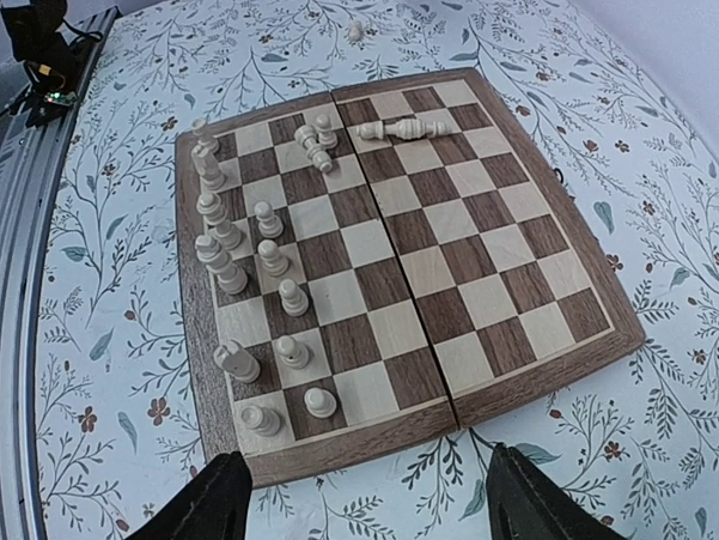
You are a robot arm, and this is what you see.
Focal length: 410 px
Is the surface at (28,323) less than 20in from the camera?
yes
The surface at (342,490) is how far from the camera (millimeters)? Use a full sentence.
Measured from the camera, the surface at (342,490) is 218mm away.
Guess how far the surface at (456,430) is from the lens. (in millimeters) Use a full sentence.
From where the picture was taken, the surface at (456,430) is about 209mm away.
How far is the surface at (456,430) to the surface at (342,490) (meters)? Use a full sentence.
The straight-line distance between the surface at (456,430) and the surface at (342,490) is 0.077m.
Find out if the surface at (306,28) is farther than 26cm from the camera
yes
